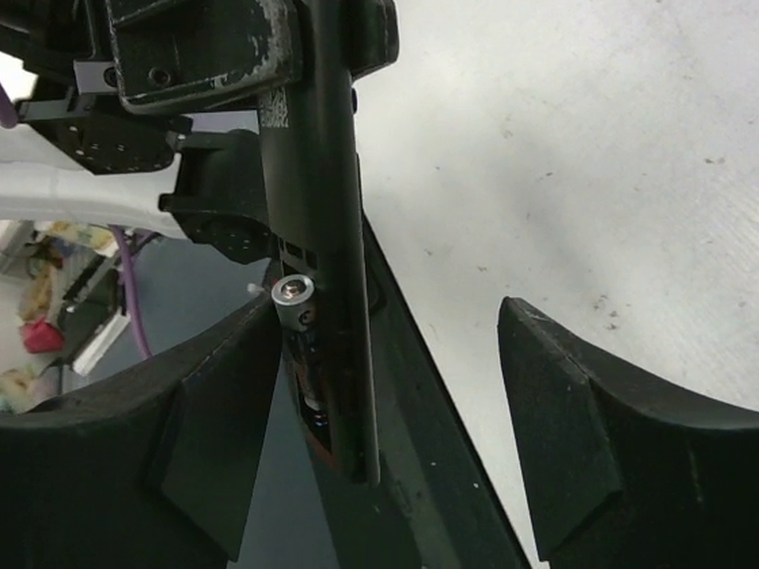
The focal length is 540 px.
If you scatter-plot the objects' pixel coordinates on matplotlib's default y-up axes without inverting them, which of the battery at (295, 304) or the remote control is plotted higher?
The battery.
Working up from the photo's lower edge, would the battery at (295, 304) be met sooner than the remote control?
Yes.
